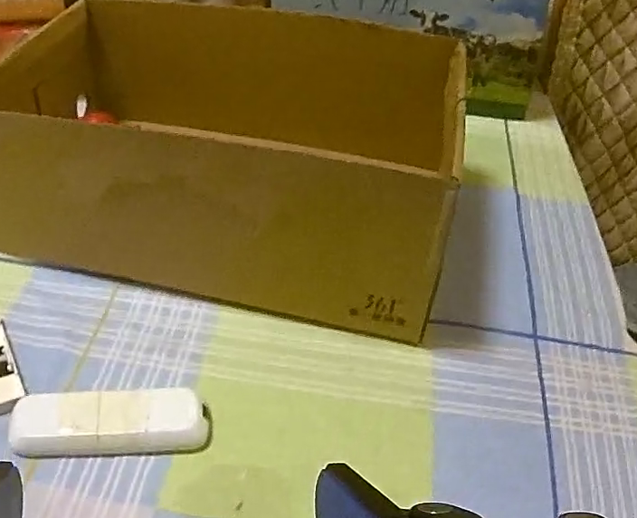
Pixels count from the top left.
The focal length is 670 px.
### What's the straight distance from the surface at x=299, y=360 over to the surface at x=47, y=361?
Estimated: 163 mm.

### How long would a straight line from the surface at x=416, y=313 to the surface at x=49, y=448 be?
Estimated: 237 mm.

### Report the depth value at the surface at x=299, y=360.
The depth is 429 mm.

